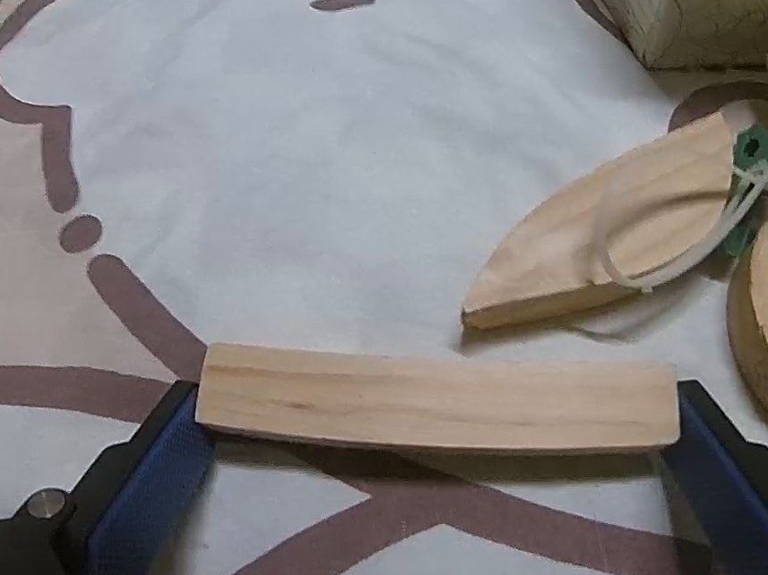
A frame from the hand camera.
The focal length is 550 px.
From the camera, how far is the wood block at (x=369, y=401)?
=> Roughly 100 mm from the viewpoint.
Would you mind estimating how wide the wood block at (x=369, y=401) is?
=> I'd estimate 17 mm.
